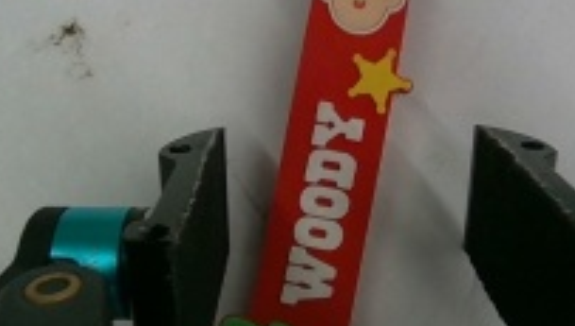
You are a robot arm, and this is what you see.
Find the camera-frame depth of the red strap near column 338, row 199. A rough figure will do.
That's 10 cm.
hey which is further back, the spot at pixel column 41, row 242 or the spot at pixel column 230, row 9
It's the spot at pixel column 230, row 9.
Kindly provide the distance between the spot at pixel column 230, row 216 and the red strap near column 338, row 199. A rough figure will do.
Around 2 cm, point to point.
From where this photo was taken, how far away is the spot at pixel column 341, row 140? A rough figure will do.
Looks like 10 cm.
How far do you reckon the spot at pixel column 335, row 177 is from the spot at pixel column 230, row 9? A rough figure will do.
Somewhere around 4 cm.
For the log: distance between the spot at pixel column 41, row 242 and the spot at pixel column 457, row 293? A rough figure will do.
approx 7 cm
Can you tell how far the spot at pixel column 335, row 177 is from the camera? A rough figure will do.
10 cm, roughly.
